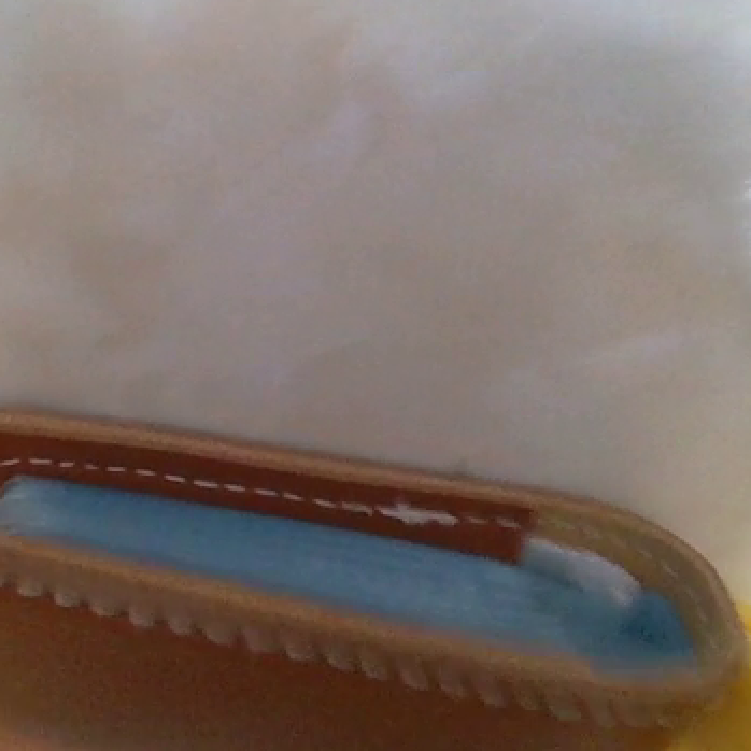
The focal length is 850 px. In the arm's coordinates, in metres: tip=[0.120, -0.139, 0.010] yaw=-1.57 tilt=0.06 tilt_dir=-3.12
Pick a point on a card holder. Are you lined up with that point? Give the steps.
Card holder: pixel (302, 659)
Going straight down, the gripper lands at: (272, 628)
Error right in the picture ≈ 0.003 m
Error up in the picture ≈ 0.016 m (measured in the arm's xy plane; from this camera angle, the point appears below the landing spot)
Picture right, in the arm's axes = (cos(yaw), sin(yaw)) = (cos(-1.57), sin(-1.57)) = (0.001, -1.000)
Picture up, in the arm's axes = (-sin(yaw), cos(yaw)) = (1.000, 0.001)
Move = error right × picture right + error up × picture up = 0.003 × (0.001, -1.000) + 0.016 × (1.000, 0.001) = (0.016, -0.003) m
New position = tip + move = (0.120, -0.139) + (0.016, -0.003) = (0.136, -0.142) m
Length of the move = √(0.016² + (-0.003)²) = 0.016 m
Lined up (within 0.02 m)? 0.016 < 0.02, so yes
